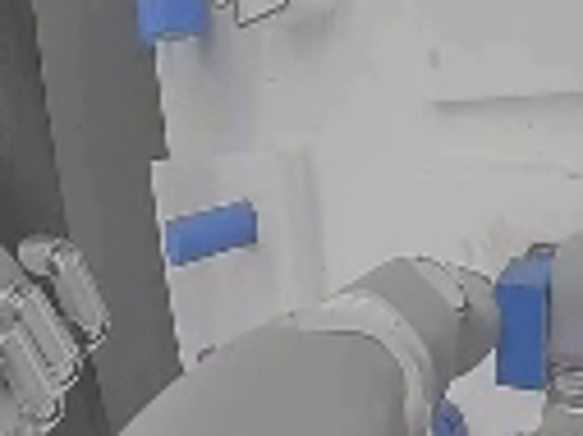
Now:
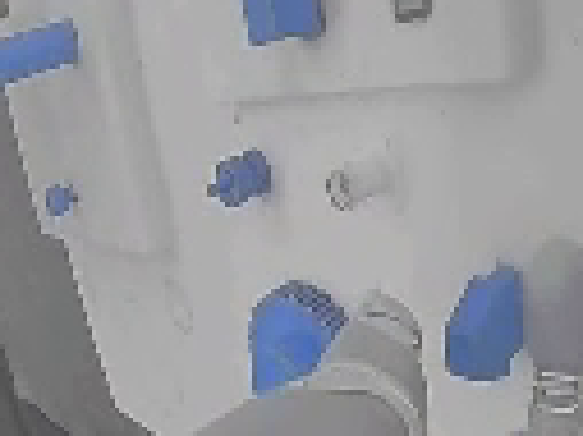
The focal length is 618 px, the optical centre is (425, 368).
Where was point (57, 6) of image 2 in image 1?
[233, 182]
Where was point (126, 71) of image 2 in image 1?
[309, 277]
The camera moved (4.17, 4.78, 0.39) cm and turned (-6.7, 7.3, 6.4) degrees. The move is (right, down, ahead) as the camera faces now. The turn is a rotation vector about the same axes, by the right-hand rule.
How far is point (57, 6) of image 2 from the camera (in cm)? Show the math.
In image 1: (233, 182)
Lens distortion: too large to triangulate
Estimated depth ≈ 23.1 cm
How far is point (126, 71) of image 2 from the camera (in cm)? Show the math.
In image 1: (309, 277)
Lens distortion: too large to triangulate
Estimated depth ≈ 22.5 cm
